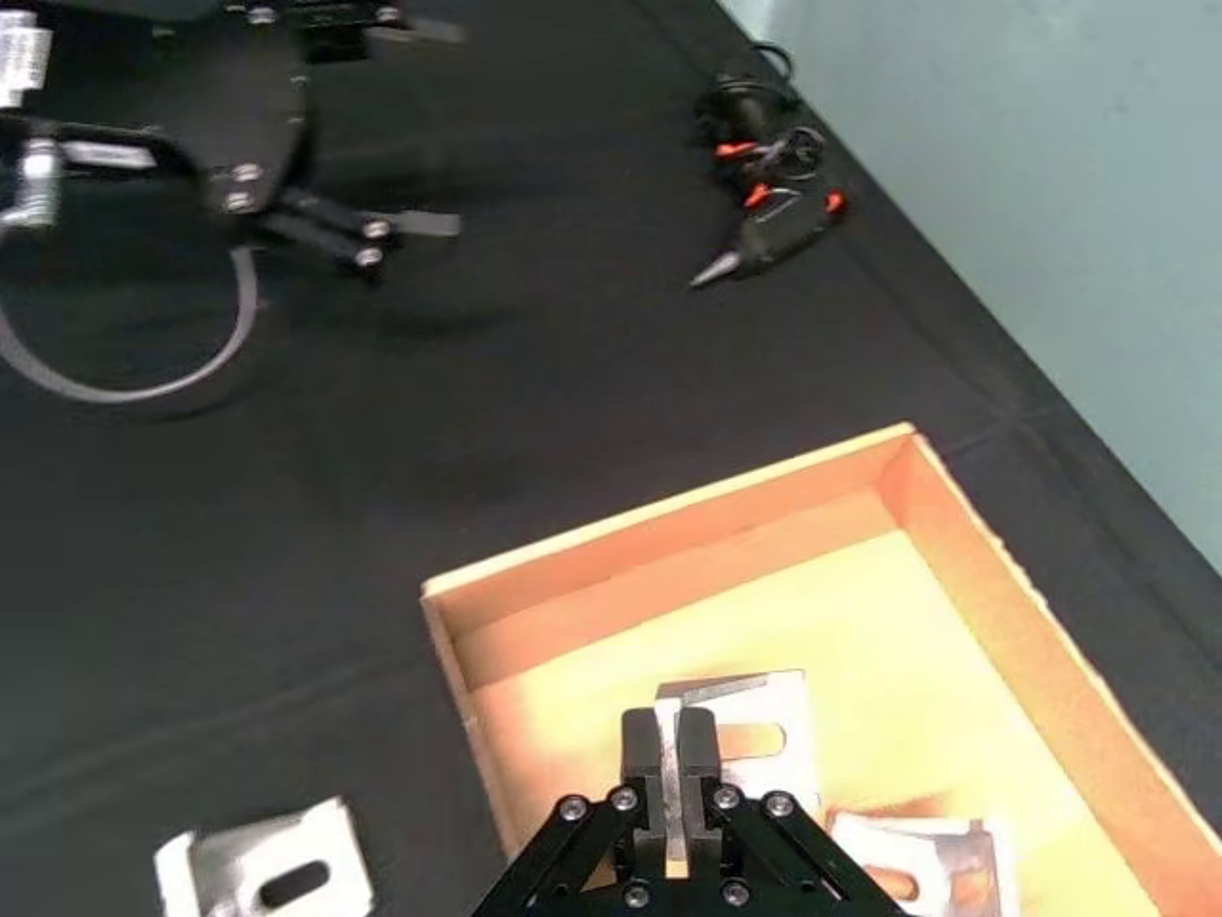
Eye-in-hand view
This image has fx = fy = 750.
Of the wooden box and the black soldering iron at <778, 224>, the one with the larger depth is the black soldering iron.
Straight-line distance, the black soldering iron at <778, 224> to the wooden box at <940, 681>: 0.234 m.
